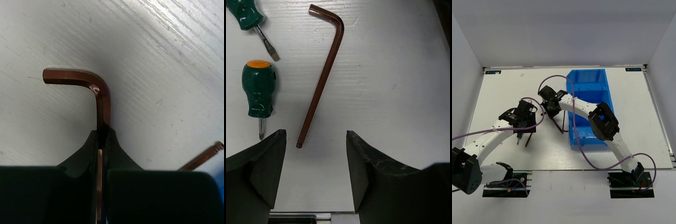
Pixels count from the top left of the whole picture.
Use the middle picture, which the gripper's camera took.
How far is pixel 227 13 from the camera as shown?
173mm

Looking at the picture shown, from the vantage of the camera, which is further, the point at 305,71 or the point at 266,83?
the point at 305,71

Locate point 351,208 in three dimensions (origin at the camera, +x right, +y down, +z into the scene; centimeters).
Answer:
(2.1, 15.2, 28.8)

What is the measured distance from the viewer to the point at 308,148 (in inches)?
9.47

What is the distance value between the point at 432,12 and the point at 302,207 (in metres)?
0.304

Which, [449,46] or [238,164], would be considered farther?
[449,46]

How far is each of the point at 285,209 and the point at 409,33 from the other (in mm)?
294

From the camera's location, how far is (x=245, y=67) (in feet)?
0.554

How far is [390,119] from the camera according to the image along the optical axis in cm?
23.5

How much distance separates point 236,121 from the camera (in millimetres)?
217

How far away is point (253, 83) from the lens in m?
0.172

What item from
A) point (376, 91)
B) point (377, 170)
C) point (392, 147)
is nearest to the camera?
point (377, 170)

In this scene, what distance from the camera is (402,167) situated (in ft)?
0.256

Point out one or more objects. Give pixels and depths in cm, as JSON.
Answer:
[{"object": "loose hex key", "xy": [323, 79], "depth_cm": 20.5}, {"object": "stubby screwdriver", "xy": [258, 91], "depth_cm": 17.7}]

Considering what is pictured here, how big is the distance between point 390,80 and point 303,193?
0.201 metres

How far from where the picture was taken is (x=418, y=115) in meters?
0.236

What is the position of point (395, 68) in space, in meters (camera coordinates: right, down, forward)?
(0.064, -0.048, 0.211)

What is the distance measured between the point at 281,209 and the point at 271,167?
217 millimetres
